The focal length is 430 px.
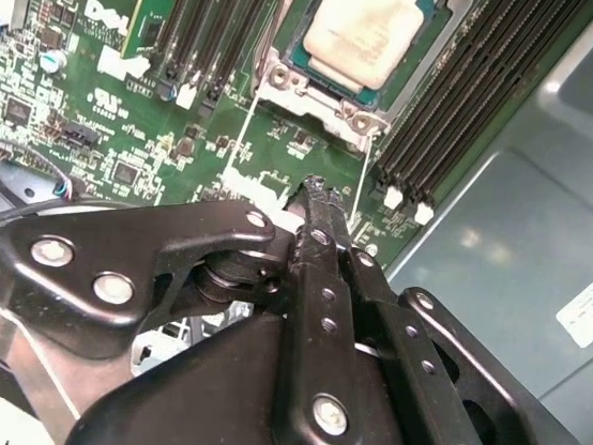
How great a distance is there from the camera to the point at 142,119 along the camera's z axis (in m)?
0.214

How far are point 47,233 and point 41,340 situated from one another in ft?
0.060

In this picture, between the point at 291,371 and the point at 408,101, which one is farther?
the point at 408,101

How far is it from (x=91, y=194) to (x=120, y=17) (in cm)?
9.5

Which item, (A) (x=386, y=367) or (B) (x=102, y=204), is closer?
(A) (x=386, y=367)

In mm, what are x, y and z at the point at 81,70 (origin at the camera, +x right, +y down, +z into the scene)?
(-103, -73, 201)

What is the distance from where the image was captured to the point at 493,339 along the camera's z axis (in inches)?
6.81

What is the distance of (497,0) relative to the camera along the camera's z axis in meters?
0.192

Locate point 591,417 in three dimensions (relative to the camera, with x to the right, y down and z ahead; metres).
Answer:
(0.087, 0.058, 0.124)

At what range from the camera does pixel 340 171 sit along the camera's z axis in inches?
9.15

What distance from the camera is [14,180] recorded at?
0.791ft

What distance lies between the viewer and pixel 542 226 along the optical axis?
17.6cm

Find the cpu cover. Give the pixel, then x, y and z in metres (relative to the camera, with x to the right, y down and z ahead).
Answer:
[291,79], at (-0.002, -0.067, 0.202)

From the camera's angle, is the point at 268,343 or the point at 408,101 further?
the point at 408,101

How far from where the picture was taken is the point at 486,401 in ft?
0.319

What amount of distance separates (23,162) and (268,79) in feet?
0.459

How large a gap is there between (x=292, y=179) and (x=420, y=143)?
69 mm

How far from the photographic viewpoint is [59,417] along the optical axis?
5.9 cm
